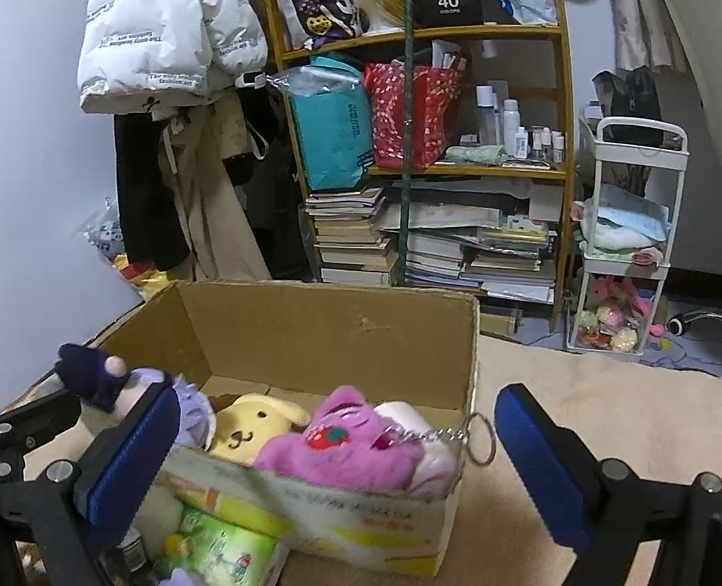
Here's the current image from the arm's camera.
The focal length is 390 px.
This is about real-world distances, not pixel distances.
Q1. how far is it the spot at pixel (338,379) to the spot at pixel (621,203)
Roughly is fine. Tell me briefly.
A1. Just about 0.76 metres.

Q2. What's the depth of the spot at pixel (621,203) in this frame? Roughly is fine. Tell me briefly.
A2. 0.71 metres or so.

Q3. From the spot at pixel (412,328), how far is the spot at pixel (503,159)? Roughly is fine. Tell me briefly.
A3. Roughly 0.73 metres in a straight line.

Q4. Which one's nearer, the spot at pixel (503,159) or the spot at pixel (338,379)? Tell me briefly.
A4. The spot at pixel (338,379).

